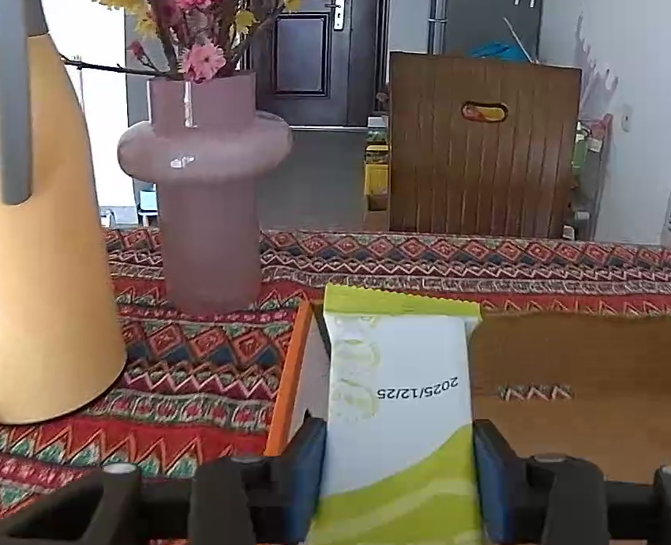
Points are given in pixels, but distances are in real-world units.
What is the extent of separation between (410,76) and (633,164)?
0.985 meters

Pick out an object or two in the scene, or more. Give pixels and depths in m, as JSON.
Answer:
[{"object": "yellow thermos jug", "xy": [5, 204], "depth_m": 0.295}, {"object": "patterned cloth", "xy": [187, 377], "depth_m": 0.415}, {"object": "open red cardboard box", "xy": [613, 401], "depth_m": 0.379}]

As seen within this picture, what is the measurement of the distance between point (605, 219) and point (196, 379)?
1.860 m

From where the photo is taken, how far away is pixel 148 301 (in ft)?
1.716

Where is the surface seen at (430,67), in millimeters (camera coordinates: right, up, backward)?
(185, 414, -1130)

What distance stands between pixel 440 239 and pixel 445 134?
55.5cm

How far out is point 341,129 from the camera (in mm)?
4569

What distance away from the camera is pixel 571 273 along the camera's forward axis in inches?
22.89

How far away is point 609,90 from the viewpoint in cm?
188.4

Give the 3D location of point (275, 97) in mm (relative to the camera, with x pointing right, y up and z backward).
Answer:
(-499, 1408, -4620)

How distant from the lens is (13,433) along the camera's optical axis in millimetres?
351

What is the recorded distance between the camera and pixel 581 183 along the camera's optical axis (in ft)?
6.916

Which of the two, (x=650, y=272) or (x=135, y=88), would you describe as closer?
(x=650, y=272)

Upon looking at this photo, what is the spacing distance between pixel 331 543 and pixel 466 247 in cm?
55.1

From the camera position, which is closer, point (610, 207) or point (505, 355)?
point (505, 355)

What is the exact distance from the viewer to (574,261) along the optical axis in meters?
0.608

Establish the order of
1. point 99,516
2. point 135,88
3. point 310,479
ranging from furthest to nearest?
point 135,88 > point 310,479 > point 99,516

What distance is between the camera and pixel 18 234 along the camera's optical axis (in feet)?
1.026
